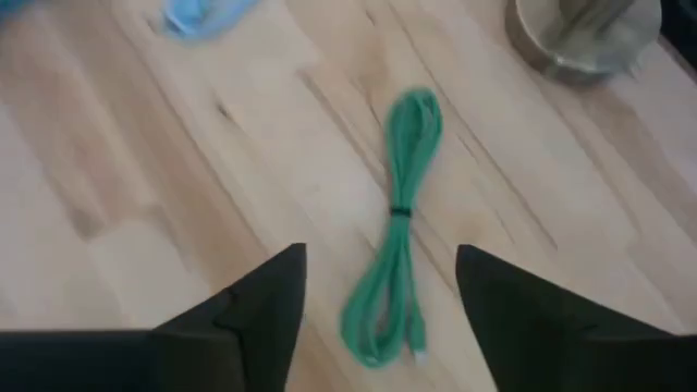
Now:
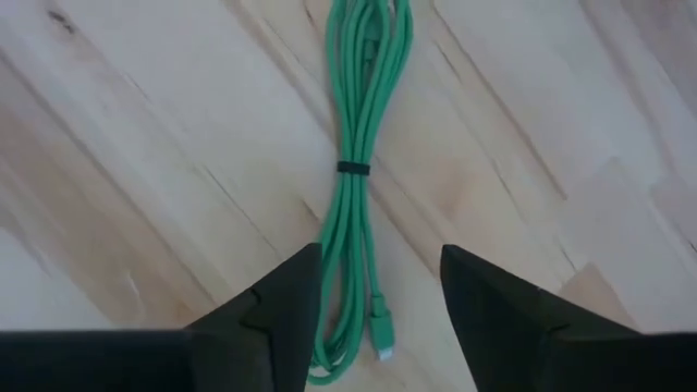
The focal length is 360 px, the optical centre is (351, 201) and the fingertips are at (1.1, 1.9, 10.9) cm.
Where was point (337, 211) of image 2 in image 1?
[388, 244]
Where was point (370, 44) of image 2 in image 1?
[415, 134]
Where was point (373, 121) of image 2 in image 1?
[415, 180]
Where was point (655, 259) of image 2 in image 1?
[634, 300]
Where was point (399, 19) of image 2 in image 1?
[434, 119]
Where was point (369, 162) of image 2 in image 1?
[412, 207]
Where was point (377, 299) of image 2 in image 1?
[415, 310]
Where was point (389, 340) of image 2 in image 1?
[422, 343]
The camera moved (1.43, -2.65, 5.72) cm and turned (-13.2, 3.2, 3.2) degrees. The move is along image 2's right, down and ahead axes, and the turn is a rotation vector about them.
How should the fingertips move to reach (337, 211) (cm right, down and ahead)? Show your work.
Match in image 1: (388, 244)
Lens distortion: small
Without the rotation = (388, 244) rotated by (13.2, -3.2, -3.2) degrees = (368, 159)
Disparity in y = 159 - 211 = -52 px
Pixels from centre = 159 - 201 = -42 px
Depth = (focal length · move down - pixels from centre · move ahead) / disparity = (360 · (-2.65) - (-42) · 5.72) / (-52) = (-954 - (-240.24)) / (-52) = -713.76 / (-52) = 13.7 cm
Right of the camera = (x - centre x) · depth / focal length = (337 - 351) · 13.7 / 360 = -0.5 cm
Down from the camera = (y - centre y) · depth / focal length = (211 - 201) · 13.7 / 360 = 0.4 cm
Offset = (right, down, depth) - fingertips = (-0.5, 0.4, 13.7) - (1.1, 1.9, 10.9) = (-1.6, -1.5, 2.8) cm
Would the fingertips close on that exact spot? no
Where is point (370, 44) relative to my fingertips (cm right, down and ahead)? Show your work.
Match in image 1: (415, 134)
Lens distortion: small
Without the rotation = (415, 134) rotated by (13.2, -3.2, -3.2) degrees = (392, 40)
Disparity in x = 392 - 370 = 22 px
Pixels from centre = 392 - 351 = 41 px
Depth = (focal length · move right - pixels from centre · move ahead) / disparity = (360 · 1.43 - 41 · 5.72) / 22 = (514.8 - 234.52) / 22 = 280.28 / 22 = 12.7 cm
Right of the camera = (x - centre x) · depth / focal length = (370 - 351) · 12.7 / 360 = 0.7 cm
Down from the camera = (y - centre y) · depth / focal length = (44 - 201) · 12.7 / 360 = -5.5 cm
Offset = (right, down, depth) - fingertips = (0.7, -5.5, 12.7) - (1.1, 1.9, 10.9) = (-0.4, -7.4, 1.8) cm
Would the fingertips close on that exact spot? no
